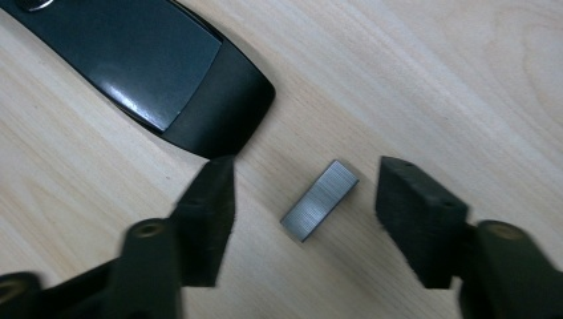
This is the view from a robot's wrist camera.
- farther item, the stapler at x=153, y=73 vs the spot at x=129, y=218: The spot at x=129, y=218
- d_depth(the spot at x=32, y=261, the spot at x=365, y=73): 22 millimetres
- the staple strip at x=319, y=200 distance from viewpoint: 121 millimetres
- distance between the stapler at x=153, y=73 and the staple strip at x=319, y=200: 85 millimetres
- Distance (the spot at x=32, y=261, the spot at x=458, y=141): 208 millimetres
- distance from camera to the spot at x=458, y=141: 118 millimetres
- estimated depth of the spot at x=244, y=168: 130 millimetres
